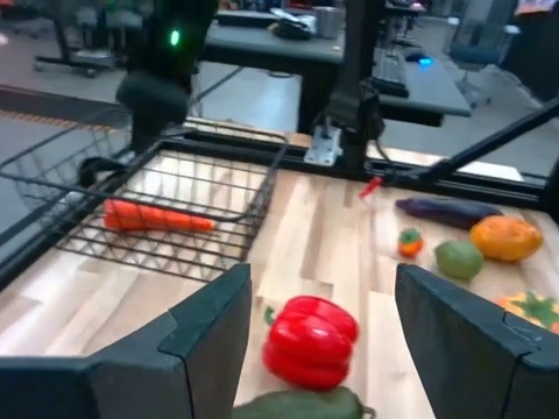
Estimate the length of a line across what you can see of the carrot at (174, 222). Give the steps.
Actual span ≈ 14.6 cm
Endpoints: (104, 212), (213, 228)
Apparent span = sqrt((213 - 104)^2 + (228 - 212)^2) = 110 px
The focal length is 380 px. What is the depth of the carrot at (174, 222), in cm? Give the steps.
Depth = focal length * actual span / apparent span = 380 * 14.6 / 110 = 50.4 cm
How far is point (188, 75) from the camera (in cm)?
38.0
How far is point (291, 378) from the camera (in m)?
0.327
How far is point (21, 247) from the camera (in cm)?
44.8
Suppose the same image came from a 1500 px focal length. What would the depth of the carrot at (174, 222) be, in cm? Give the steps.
Depth = focal length * actual span / apparent span = 1500 * 14.6 / 110 = 199.1 cm
